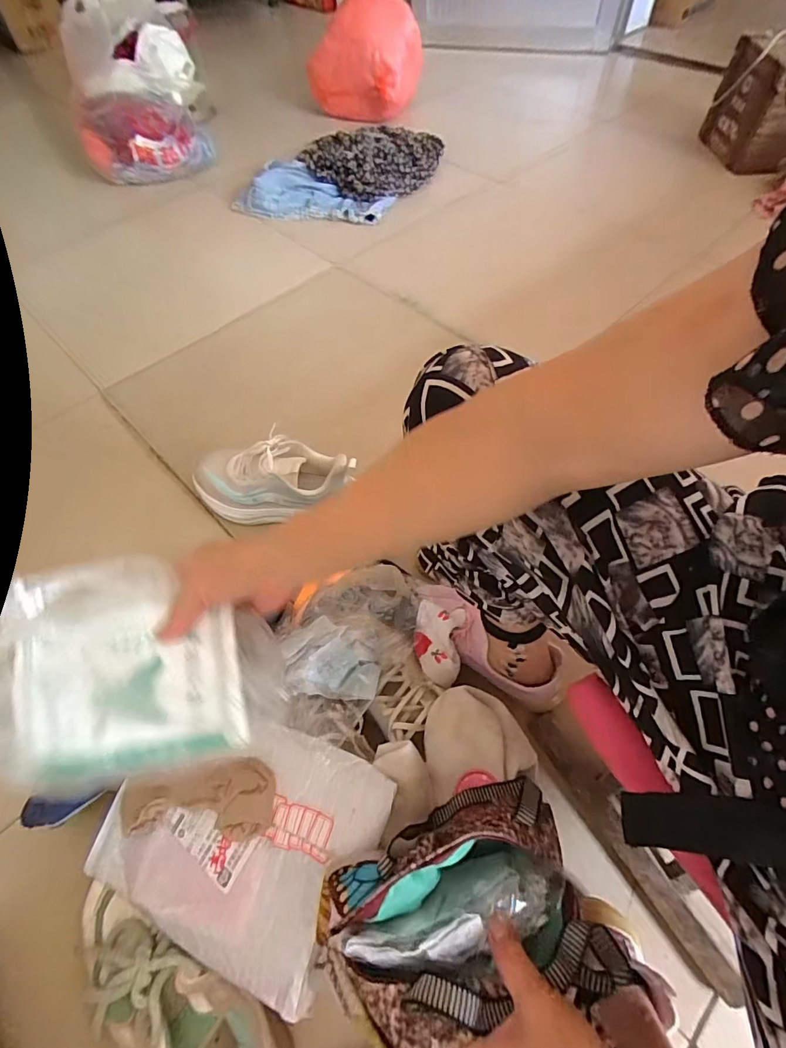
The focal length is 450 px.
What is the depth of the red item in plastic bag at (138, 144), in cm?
123.5
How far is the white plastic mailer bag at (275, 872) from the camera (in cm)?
40.9
